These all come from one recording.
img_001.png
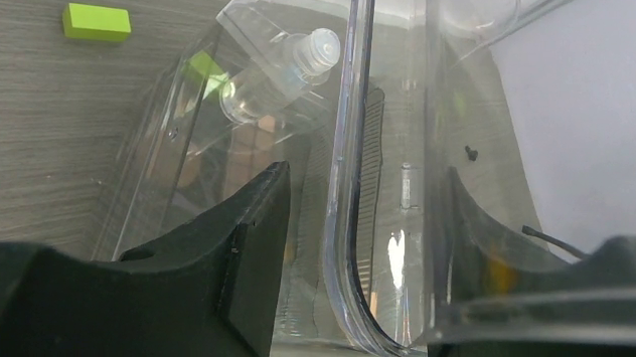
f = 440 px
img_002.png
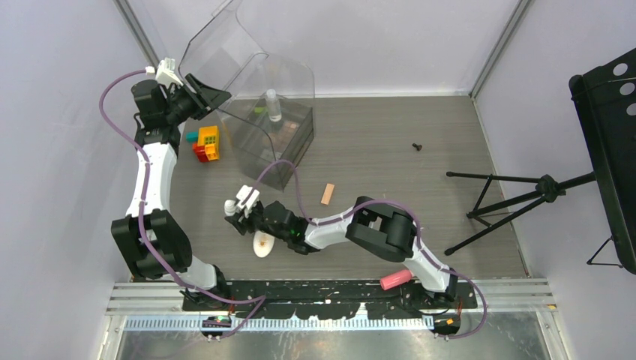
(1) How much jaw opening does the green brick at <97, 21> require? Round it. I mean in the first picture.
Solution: 3 cm
